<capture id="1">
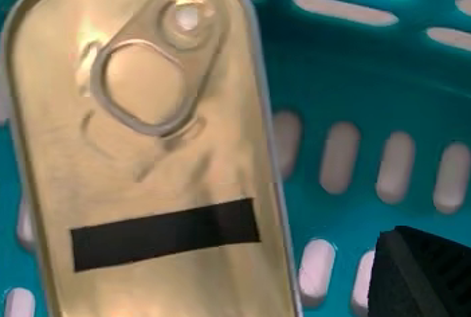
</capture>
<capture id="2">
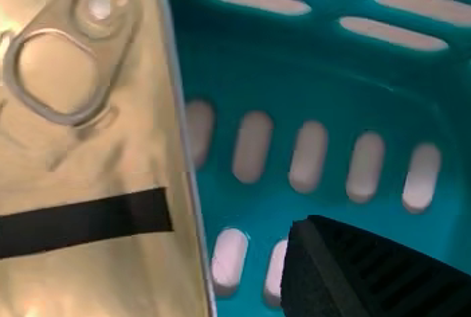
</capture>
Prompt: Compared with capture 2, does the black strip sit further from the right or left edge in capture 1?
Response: left

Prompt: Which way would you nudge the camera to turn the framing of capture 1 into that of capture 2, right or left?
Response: right

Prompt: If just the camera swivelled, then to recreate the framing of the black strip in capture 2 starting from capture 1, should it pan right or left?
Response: right

